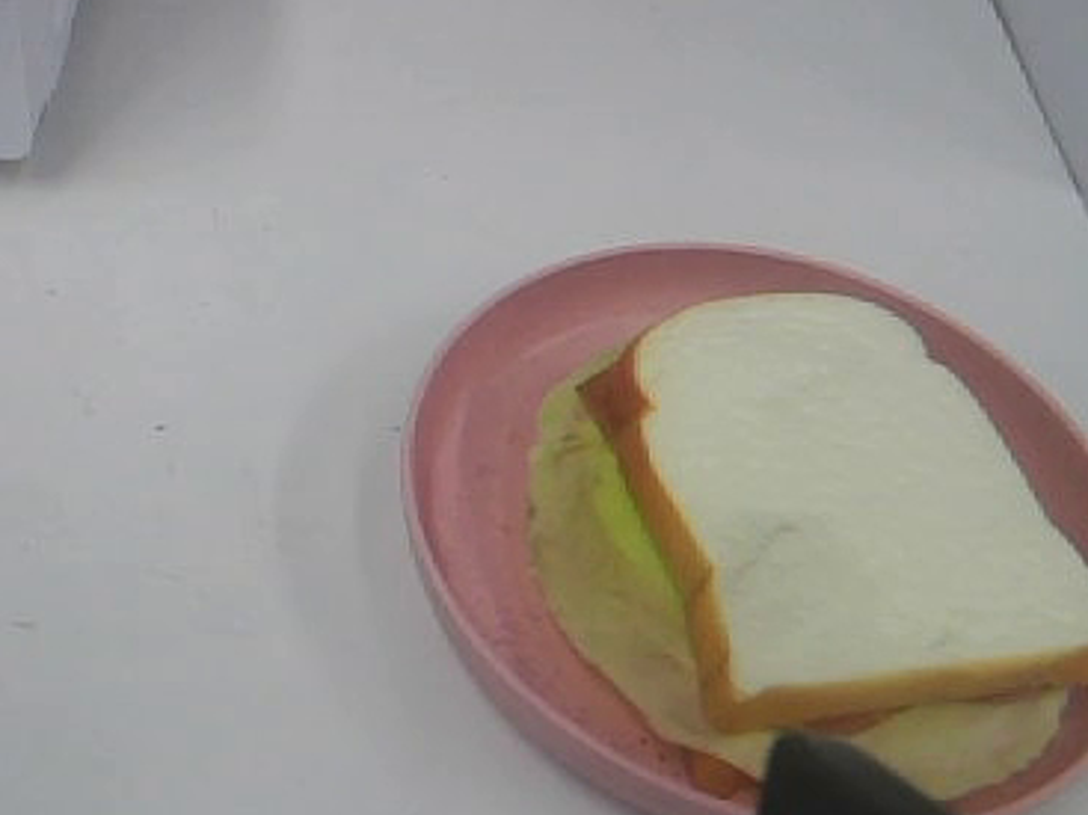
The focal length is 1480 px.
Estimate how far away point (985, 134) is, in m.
0.589
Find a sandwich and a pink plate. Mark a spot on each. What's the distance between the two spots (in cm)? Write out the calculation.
Sandwich: at (787, 529), depth ≈ 38.7 cm
Pink plate: at (576, 309), depth ≈ 47.9 cm
Offset in the image plane ≈ 7.7 cm
Depth offset = 47.9 - 38.7 = 9.2 cm
Straight-line distance = √(offset in the image plane² + depth offset²) = √(7.7² + 9.2²) = 12.0 cm
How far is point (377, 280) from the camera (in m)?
0.511
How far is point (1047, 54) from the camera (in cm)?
60.5
